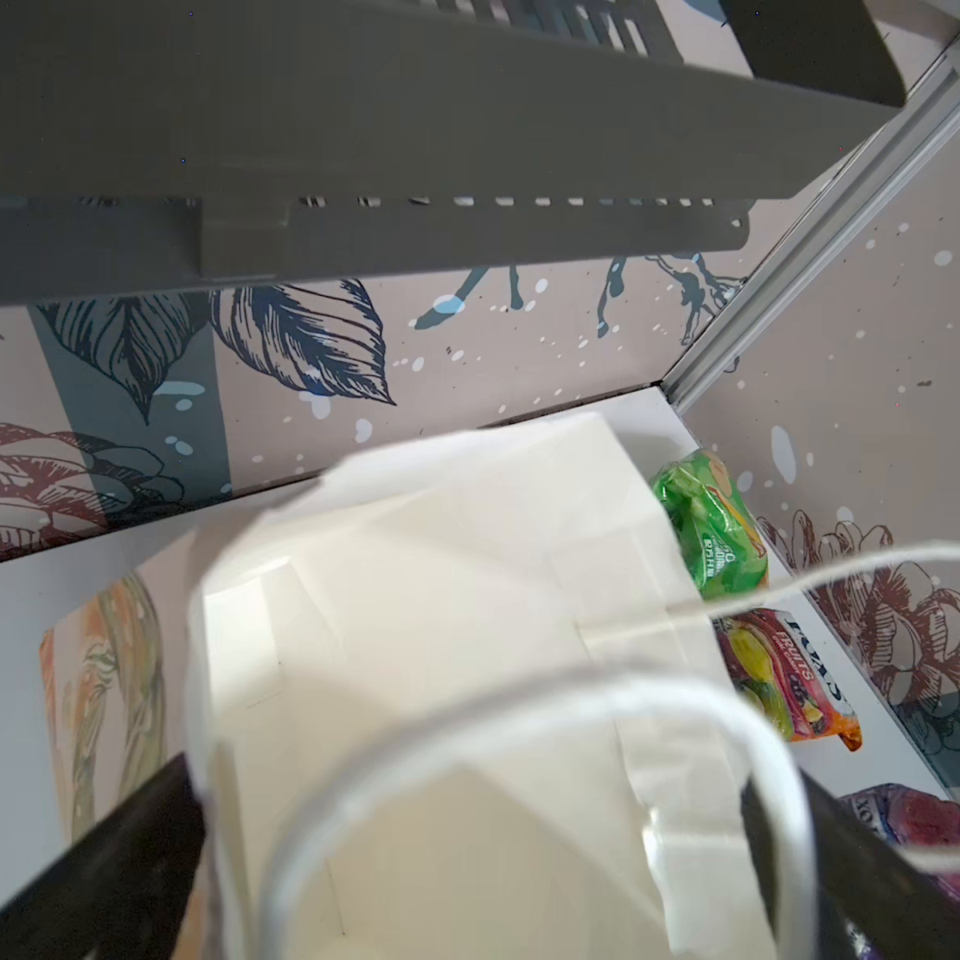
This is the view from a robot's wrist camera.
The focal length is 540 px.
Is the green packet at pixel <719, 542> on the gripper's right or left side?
right

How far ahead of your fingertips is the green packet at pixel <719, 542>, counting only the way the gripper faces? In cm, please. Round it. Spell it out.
thirty-two centimetres

